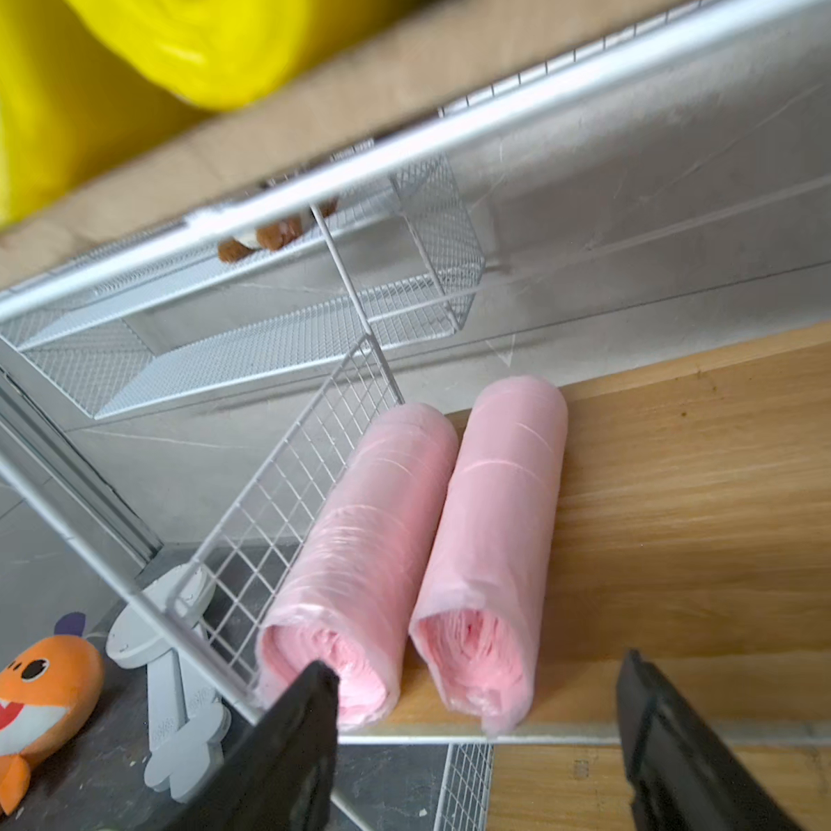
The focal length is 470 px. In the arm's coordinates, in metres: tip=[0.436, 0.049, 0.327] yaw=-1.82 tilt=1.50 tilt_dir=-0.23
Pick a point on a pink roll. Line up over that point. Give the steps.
Pink roll: pixel (490, 672)
Going straight down, the gripper lands at: (561, 827)
Gap right in the image ≈ -0.016 m
Gap up in the image ≈ 0.036 m
Image right, in the arm's axes = (cos(yaw), sin(yaw)) = (cos(-1.82), sin(-1.82)) = (-0.247, -0.969)
Image up, in the arm's axes = (-sin(yaw), cos(yaw)) = (0.969, -0.247)
Move = gap right × image right + gap up × image up = -0.016 × (-0.247, -0.969) + 0.036 × (0.969, -0.247) = (0.039, 0.007) m
Target = tip + move = (0.436, 0.049) + (0.039, 0.007) = (0.475, 0.056) m
Distance to move = √(0.039² + 0.007²) = 0.040 m
Lined up before moving (within 0.02 m)? 0.040 ≥ 0.02, so no
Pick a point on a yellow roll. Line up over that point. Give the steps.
Yellow roll: pixel (220, 49)
Going straight down, the gripper lands at: (561, 827)
Gap right in the image ≈ -0.006 m
Gap up in the image ≈ 0.024 m
Image right, in the arm's axes = (cos(yaw), sin(yaw)) = (cos(-1.82), sin(-1.82)) = (-0.247, -0.969)
Image up, in the arm's axes = (-sin(yaw), cos(yaw)) = (0.969, -0.247)
Move = gap right × image right + gap up × image up = -0.006 × (-0.247, -0.969) + 0.024 × (0.969, -0.247) = (0.025, 0.000) m
Target = tip + move = (0.436, 0.049) + (0.025, 0.000) = (0.461, 0.049) m
Distance to move = √(0.025² + 0.000²) = 0.025 m
Lined up before moving (within 0.02 m)? 0.025 ≥ 0.02, so no
